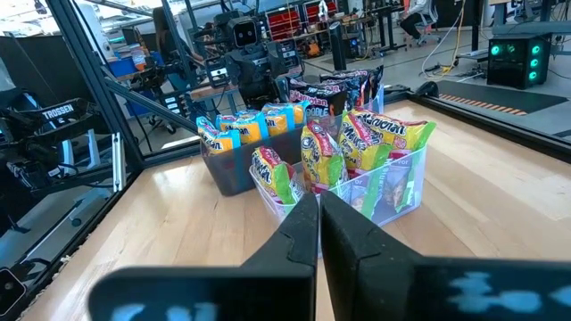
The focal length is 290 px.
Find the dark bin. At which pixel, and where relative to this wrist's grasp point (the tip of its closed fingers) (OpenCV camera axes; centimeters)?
(234, 174), offset (-9.6, 0.5, 38.1)

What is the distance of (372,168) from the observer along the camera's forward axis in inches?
12.41

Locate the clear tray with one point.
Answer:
(397, 191)

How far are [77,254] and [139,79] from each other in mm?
2832

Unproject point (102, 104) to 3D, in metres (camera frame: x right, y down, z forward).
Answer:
(-0.422, -0.128, 0.666)

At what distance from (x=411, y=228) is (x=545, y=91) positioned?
3804 mm

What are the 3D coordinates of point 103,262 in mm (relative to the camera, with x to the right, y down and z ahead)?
(-263, 149, 420)

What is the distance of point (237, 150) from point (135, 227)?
22.0 centimetres

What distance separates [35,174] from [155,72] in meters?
2.432

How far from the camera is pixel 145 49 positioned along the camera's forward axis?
337.7 centimetres

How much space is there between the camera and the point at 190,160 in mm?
732

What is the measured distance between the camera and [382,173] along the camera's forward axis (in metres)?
0.300

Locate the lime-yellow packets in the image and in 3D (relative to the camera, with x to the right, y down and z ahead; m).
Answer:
(357, 144), at (0.087, -0.019, 0.348)

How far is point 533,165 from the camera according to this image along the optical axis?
0.383 m

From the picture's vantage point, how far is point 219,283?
0.037 meters

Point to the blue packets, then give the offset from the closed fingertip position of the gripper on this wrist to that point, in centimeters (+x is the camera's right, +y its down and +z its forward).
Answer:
[245, 126], offset (-7.6, -7.6, 38.0)

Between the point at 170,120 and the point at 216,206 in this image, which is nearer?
the point at 216,206

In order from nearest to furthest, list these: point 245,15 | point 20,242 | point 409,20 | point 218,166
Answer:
point 218,166 → point 245,15 → point 20,242 → point 409,20

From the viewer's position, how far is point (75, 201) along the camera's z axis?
2.742 meters

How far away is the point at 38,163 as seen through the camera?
2.412 ft

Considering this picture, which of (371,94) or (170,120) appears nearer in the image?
(371,94)
